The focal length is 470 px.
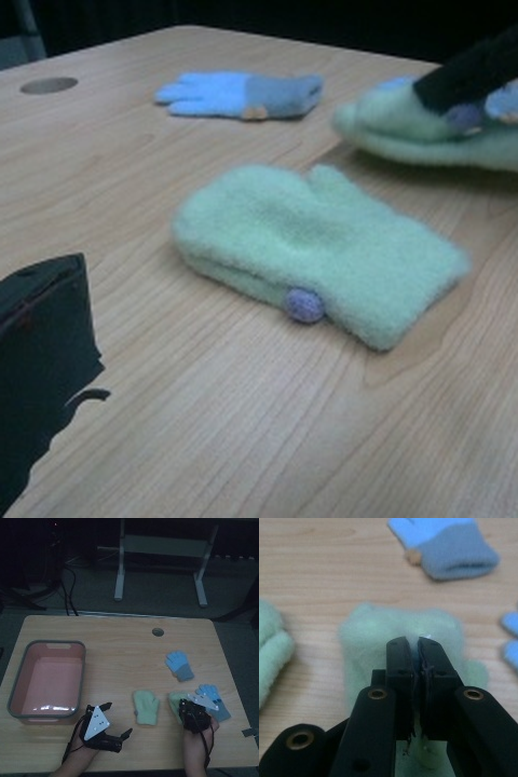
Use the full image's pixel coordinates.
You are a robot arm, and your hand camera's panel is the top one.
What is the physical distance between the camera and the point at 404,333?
0.548 ft

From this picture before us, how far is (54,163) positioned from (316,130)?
6.82 inches

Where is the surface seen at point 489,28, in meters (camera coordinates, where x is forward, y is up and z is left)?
(0.544, 0.273, -0.273)

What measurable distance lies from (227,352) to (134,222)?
0.334 ft

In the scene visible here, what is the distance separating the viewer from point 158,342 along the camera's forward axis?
174 mm

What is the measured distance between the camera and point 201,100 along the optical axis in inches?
14.26

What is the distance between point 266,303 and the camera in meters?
0.189

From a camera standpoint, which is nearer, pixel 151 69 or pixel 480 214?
pixel 480 214

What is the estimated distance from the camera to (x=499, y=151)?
9.49 inches

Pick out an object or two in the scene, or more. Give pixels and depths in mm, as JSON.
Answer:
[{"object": "mitten", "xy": [318, 253], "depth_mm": 183}]

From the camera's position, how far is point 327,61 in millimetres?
460

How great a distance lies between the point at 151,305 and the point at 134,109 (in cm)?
23.2

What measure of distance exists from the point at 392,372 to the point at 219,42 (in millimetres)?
482

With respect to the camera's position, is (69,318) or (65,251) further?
(65,251)

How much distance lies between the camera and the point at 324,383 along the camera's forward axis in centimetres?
15.6

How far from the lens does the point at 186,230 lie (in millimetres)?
196

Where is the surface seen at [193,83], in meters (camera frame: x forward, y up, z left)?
(0.388, 0.145, 0.054)

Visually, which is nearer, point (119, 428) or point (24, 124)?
point (119, 428)
